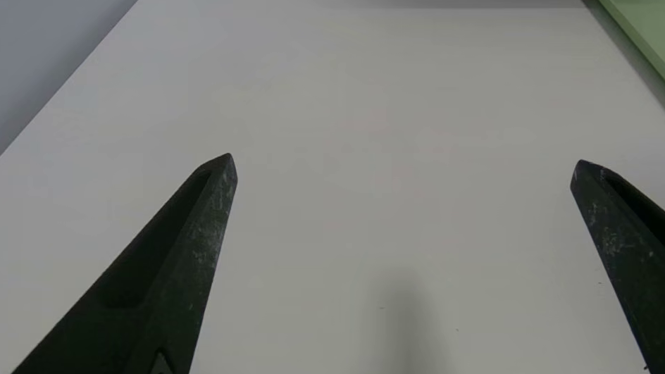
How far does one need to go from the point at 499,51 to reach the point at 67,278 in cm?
31.4

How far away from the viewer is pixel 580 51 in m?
0.333

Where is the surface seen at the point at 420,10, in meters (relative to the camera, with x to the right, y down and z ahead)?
(0.079, -0.158, 0.398)

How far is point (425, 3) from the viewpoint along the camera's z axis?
407mm

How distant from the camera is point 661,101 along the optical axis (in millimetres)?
282

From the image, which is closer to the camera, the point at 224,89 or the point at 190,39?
the point at 224,89

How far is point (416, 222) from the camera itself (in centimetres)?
22.6

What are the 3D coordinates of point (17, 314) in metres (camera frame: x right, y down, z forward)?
(-0.136, 0.055, 0.207)

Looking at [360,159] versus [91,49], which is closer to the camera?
[360,159]

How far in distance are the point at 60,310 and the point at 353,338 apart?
5.09 inches

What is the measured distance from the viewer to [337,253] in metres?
0.216

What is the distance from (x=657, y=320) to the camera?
3.27 inches

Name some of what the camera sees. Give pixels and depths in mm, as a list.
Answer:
- white table (375, 103): 301 mm

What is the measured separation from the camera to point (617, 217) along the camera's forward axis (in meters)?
0.098

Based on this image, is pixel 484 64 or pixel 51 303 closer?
pixel 51 303

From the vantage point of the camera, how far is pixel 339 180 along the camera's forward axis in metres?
0.251

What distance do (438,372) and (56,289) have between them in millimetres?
173

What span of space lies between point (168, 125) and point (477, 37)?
24.3 centimetres
